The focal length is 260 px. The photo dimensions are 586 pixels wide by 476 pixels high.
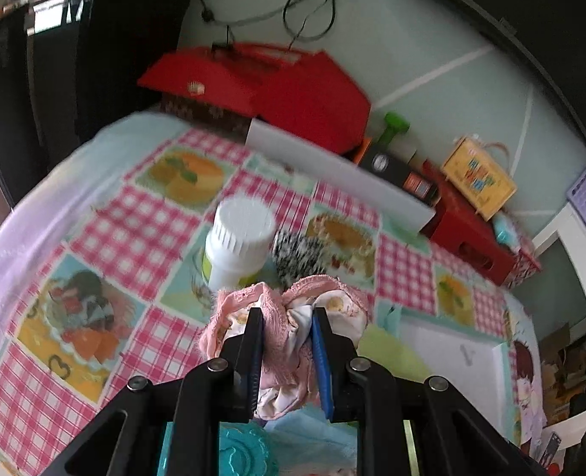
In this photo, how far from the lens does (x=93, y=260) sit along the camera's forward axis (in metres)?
0.219

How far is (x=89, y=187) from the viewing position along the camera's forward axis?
26.6 centimetres

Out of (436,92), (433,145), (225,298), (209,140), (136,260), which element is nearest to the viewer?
(225,298)

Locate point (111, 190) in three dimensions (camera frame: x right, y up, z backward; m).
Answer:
(-0.236, 0.065, -0.278)

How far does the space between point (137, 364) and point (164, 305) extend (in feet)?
0.219

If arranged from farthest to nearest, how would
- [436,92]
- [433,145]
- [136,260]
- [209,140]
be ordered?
[433,145] > [436,92] > [209,140] > [136,260]

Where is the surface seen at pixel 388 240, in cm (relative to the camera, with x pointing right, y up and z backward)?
(15.8, -0.3, -41.3)

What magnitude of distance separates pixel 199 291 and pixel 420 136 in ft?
2.327

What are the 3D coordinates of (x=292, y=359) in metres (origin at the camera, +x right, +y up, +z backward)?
(0.000, -0.055, -0.110)

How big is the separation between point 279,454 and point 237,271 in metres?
0.156

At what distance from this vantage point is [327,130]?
0.436m

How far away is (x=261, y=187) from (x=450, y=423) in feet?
1.205

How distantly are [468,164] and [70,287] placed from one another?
0.821 metres

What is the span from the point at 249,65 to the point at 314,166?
1.006 feet

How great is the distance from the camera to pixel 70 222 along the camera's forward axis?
0.227m

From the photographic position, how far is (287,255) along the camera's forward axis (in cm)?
29.2

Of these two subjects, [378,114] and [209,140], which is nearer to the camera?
[209,140]

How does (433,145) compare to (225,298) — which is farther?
(433,145)

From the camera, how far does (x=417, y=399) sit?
6.2 centimetres

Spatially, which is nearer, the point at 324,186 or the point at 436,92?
the point at 324,186

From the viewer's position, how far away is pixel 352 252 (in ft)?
1.208

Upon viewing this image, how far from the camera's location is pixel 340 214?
40.7 cm

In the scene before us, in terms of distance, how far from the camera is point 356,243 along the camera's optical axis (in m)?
0.381
